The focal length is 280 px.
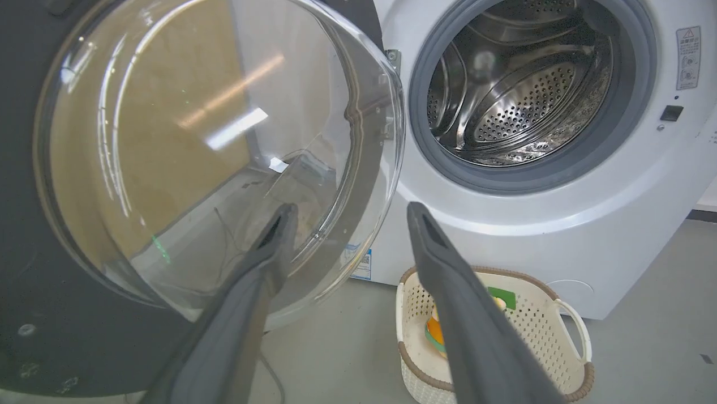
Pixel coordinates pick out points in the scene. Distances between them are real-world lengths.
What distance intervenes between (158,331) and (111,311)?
0.045m

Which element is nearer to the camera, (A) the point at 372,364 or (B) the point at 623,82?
(B) the point at 623,82

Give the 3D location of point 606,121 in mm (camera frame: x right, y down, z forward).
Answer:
(387, -125, 412)

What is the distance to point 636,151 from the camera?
16.23 inches

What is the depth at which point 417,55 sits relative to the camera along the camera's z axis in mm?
415

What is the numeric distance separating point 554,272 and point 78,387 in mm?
708

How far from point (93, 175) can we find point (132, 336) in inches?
5.52

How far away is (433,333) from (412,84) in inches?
18.85

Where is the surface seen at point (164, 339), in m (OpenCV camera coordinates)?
(-0.169, 0.120, 0.238)

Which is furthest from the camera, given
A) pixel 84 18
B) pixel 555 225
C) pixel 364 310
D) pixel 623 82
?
pixel 364 310

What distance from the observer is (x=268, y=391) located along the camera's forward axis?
53.9cm

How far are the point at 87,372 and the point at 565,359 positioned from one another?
628 millimetres

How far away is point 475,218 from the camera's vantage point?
0.546 meters

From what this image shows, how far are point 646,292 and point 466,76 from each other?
2.438 feet

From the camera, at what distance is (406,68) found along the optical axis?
42.6cm

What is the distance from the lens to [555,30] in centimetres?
61.9

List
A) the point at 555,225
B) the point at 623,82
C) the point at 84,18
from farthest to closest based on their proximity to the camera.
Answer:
the point at 555,225 > the point at 623,82 > the point at 84,18

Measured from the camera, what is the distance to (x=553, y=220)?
1.660ft

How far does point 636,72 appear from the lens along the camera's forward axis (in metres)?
0.354

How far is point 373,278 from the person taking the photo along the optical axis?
0.700 meters

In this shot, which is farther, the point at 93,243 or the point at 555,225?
the point at 555,225

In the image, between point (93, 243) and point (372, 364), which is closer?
point (93, 243)

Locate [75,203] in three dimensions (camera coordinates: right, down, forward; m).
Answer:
(-0.168, 0.001, 0.157)
